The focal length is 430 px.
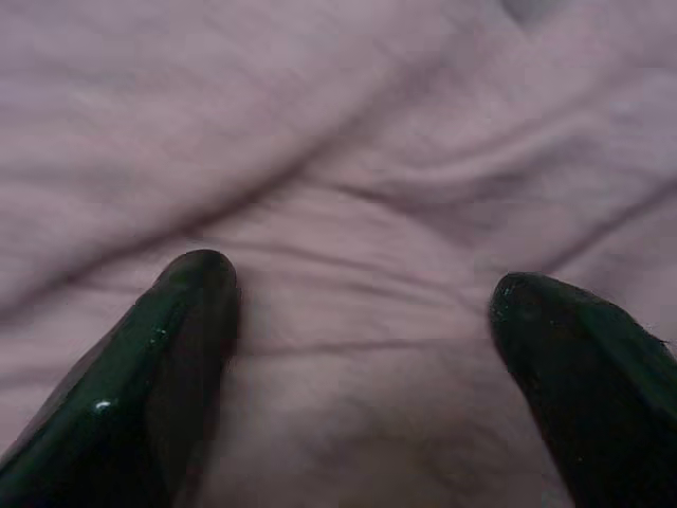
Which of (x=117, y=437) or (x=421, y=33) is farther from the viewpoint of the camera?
(x=421, y=33)

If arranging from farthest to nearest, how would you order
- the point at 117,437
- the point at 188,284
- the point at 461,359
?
the point at 461,359 > the point at 188,284 > the point at 117,437

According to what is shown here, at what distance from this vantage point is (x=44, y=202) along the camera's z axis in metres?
0.098

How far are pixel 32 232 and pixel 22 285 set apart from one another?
0.039 feet

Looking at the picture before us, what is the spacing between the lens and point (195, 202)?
10.0 cm

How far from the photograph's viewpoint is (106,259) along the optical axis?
97 mm

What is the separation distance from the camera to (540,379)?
0.083m

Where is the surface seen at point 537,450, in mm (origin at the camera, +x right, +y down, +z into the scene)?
(41, 42, 91)

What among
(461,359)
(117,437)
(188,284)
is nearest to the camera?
(117,437)

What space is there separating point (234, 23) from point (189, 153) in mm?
42

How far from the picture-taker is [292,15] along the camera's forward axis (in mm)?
113

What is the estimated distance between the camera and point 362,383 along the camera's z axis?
95mm

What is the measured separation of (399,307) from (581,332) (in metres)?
0.041

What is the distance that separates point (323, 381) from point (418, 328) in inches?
1.01

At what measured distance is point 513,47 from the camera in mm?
110

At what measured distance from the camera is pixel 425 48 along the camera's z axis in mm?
107

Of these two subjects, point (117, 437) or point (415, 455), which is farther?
point (415, 455)

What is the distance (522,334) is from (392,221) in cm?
4.0

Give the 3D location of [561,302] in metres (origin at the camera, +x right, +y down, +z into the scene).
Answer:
(0.039, 0.009, 0.077)

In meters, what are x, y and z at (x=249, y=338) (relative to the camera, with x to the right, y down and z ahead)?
(-0.022, 0.020, 0.100)

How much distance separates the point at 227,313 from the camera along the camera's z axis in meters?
0.088

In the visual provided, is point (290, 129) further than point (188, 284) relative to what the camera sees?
Yes

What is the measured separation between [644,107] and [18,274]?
0.153m
